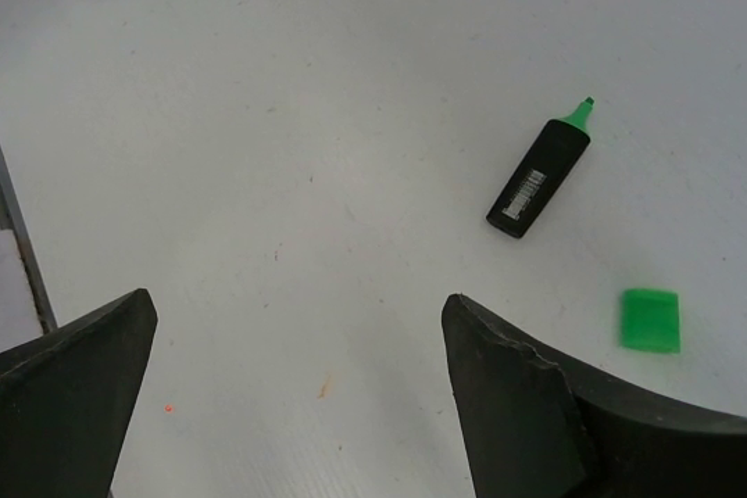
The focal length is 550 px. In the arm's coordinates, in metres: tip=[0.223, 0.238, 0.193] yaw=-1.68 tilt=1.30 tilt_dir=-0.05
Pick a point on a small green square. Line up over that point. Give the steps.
Small green square: at (650, 311)
Spot straight below the gripper: (376, 397)
Offset right in the picture ~ 0.145 m
Offset up in the picture ~ 0.037 m
Picture right, in the arm's axes = (cos(yaw), sin(yaw)) = (cos(-1.68), sin(-1.68)) = (-0.109, -0.994)
Picture up, in the arm's axes = (-sin(yaw), cos(yaw)) = (0.994, -0.109)
Move = offset right * picture right + offset up * picture up = 0.145 * (-0.109, -0.994) + 0.037 * (0.994, -0.109) = (0.021, -0.148) m
Target = tip + move = (0.223, 0.238) + (0.021, -0.148) = (0.244, 0.090) m
Distance to move = sqrt(0.021**2 + (-0.148)**2) = 0.149 m
Lined up already (within 0.02 m)? 0.149 >= 0.02, so no
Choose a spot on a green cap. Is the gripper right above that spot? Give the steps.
Green cap: at (576, 119)
Spot straight below the gripper: (376, 397)
Offset right in the picture ~ 0.129 m
Offset up in the picture ~ 0.157 m
Picture right, in the arm's axes = (cos(yaw), sin(yaw)) = (cos(-1.68), sin(-1.68)) = (-0.109, -0.994)
Picture up, in the arm's axes = (-sin(yaw), cos(yaw)) = (0.994, -0.109)
Move = offset right * picture right + offset up * picture up = 0.129 * (-0.109, -0.994) + 0.157 * (0.994, -0.109) = (0.142, -0.145) m
Target = tip + move = (0.223, 0.238) + (0.142, -0.145) = (0.365, 0.093) m
Distance to move = sqrt(0.142**2 + (-0.145)**2) = 0.203 m
Lined up (within 0.02 m)? 0.203 >= 0.02, so no
